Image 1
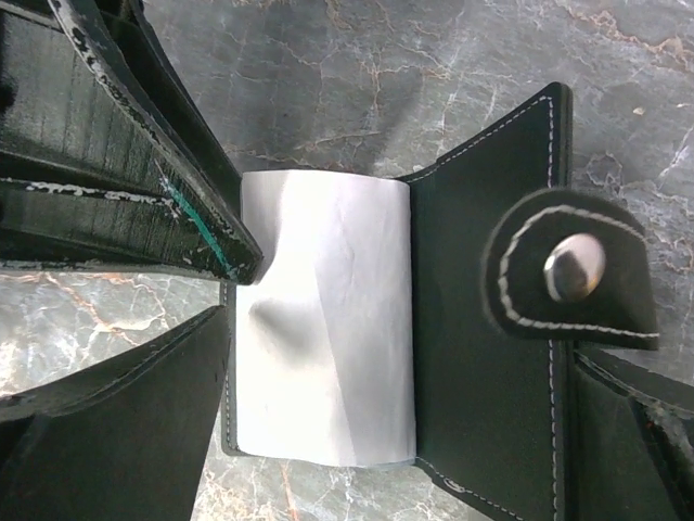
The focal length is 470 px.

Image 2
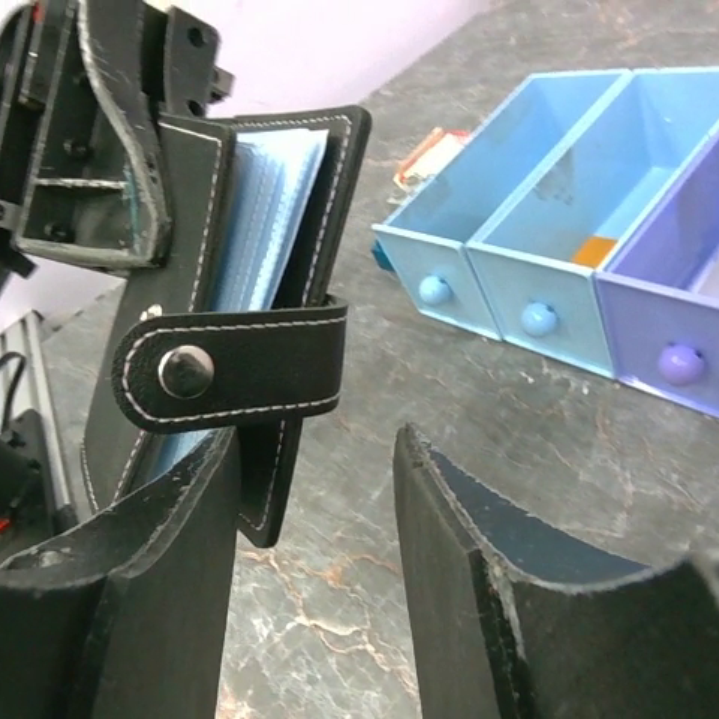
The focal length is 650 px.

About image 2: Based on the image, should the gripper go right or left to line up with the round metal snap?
Left

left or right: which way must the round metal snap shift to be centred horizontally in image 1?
Left

